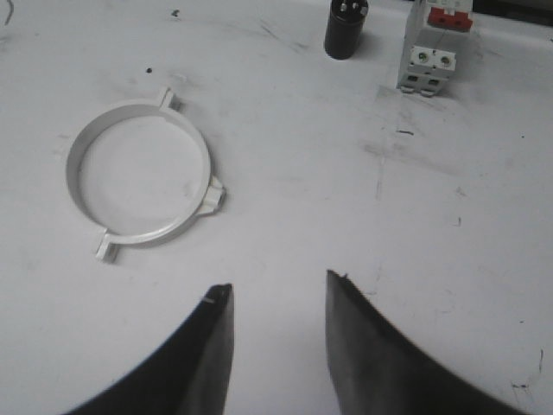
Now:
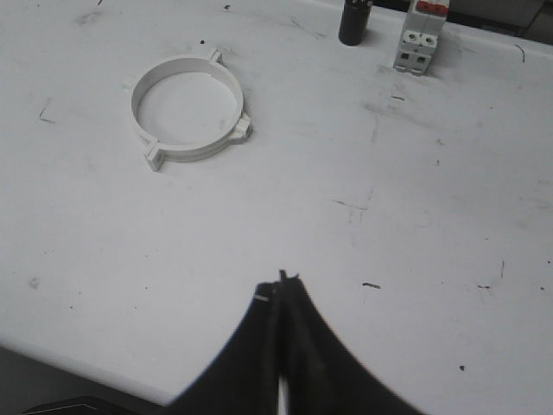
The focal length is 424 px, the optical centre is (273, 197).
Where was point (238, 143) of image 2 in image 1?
[209, 215]
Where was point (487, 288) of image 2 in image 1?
[524, 387]
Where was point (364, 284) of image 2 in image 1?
hidden
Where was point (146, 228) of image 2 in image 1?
[105, 349]
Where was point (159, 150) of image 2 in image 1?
[110, 244]
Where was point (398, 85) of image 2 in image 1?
[405, 112]
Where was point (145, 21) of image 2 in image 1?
[73, 43]
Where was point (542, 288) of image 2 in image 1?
out of view
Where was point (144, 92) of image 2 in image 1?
[83, 153]
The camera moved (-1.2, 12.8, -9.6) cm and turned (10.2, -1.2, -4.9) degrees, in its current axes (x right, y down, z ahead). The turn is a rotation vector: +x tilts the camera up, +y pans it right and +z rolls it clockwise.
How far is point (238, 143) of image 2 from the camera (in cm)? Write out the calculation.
In image 1: (209, 215)
Lens distortion: small
Corrected for the turn = (209, 215) rotated by (-10.2, 1.2, 4.9) degrees = (212, 286)
Shift in y = 286 - 143 = 143 px
Pixels from centre = 286 - 197 = 89 px
Depth = (focal length * move down - pixels from centre * move ahead) / shift = (424 * 12.8 - 89 * (-9.6)) / 143 = (5427.2 - (-854.4)) / 143 = 6281.6 / 143 = 43.9 cm
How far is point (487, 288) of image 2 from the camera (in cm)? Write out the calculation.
In image 1: (524, 387)
Lens distortion: small
Corrected for the turn = (524, 387) rotated by (-10.2, 1.2, 4.9) degrees = (542, 515)
Shift in y = 515 - 288 = 227 px
Pixels from centre = 515 - 197 = 318 px
Depth = (focal length * move down - pixels from centre * move ahead) / shift = (424 * 12.8 - 318 * (-9.6)) / 227 = (5427.2 - (-3052.8)) / 227 = 8480 / 227 = 37.4 cm
